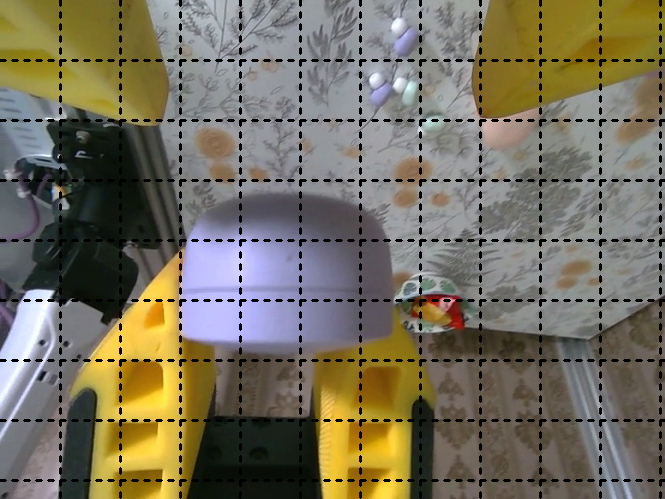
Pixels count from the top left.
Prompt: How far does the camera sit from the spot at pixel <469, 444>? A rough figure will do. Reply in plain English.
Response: Close to 26 in.

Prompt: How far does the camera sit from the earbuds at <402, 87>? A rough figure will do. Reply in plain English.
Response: Approximately 13 in.

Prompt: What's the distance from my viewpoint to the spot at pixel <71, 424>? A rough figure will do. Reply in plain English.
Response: Looks like 3 in.

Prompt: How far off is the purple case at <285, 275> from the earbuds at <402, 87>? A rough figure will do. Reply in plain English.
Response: Around 12 in, point to point.

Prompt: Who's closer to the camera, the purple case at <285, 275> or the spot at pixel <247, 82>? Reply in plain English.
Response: The purple case at <285, 275> is nearer.

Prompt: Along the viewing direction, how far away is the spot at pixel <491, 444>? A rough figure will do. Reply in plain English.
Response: Approximately 26 in.

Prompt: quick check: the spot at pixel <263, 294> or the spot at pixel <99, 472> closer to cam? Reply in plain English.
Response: Going with the spot at pixel <263, 294>.

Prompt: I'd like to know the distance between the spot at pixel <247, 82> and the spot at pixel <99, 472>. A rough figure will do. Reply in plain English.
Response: The distance is about 13 in.

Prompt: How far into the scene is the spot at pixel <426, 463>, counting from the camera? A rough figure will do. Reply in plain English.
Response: Around 4 in.

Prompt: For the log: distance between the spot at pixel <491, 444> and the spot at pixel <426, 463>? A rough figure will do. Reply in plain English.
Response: About 27 in.

